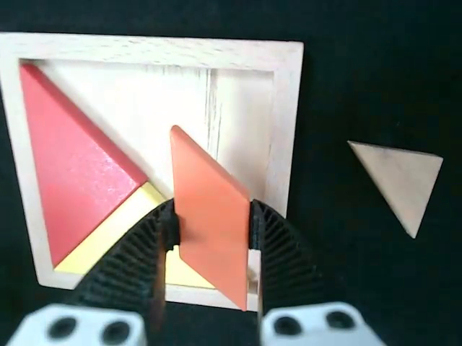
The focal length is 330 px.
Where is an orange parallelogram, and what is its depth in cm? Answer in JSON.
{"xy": [208, 194], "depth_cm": 11.2}
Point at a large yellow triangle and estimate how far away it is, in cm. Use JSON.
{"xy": [108, 232], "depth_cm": 15.7}
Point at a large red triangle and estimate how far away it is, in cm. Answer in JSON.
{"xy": [72, 169], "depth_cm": 14.5}
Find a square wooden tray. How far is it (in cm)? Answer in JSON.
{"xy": [287, 116], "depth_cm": 12.9}
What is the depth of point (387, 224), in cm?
14.1
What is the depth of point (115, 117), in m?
0.14
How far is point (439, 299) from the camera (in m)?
0.15
